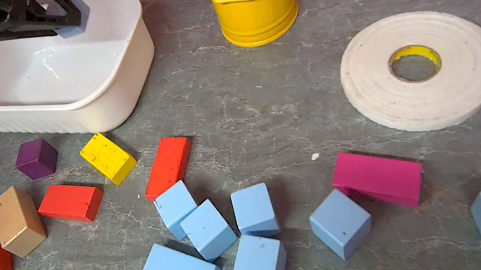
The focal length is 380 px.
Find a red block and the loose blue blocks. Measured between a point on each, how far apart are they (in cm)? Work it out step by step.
Red block: at (168, 165), depth: about 35.7 cm
Loose blue blocks: at (208, 232), depth: about 29.1 cm
Gap across the image: about 5.7 cm
Depth gap = 35.7 - 29.1 = 6.6 cm
Total distance = sqrt(gap across the image^2 + depth gap^2) = sqrt(5.7^2 + 6.6^2) = 8.7 cm
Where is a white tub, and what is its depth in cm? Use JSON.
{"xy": [60, 119], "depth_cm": 39.9}
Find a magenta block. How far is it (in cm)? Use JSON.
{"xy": [376, 179], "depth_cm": 28.5}
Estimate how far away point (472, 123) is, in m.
0.299
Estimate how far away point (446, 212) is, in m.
0.271
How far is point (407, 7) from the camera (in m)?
0.381
